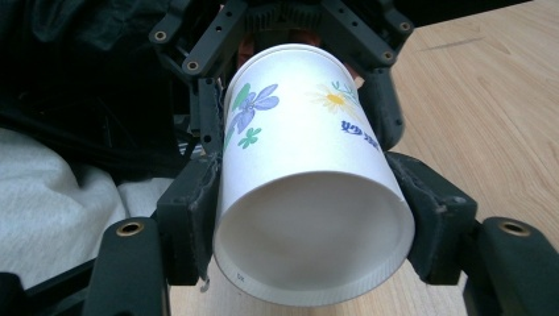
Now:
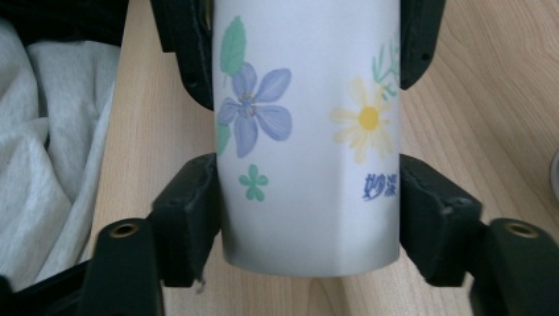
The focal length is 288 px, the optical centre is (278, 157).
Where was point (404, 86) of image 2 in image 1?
moved
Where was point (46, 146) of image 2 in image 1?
hidden
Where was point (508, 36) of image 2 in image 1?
[493, 180]
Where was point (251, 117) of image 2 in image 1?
moved
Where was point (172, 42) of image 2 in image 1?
moved
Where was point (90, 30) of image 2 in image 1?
[160, 172]
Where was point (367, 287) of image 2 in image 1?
out of view
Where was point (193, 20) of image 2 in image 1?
moved
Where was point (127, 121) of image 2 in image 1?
hidden
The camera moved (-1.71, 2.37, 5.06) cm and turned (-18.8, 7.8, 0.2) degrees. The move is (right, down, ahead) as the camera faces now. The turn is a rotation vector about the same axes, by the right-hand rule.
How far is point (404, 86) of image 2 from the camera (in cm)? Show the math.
Same point in image 1: it moved, so can't triangulate
Depth ≈ 10.1 cm
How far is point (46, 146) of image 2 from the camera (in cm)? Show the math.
Same point in image 1: hidden, so can't triangulate
Depth ≈ 18.7 cm
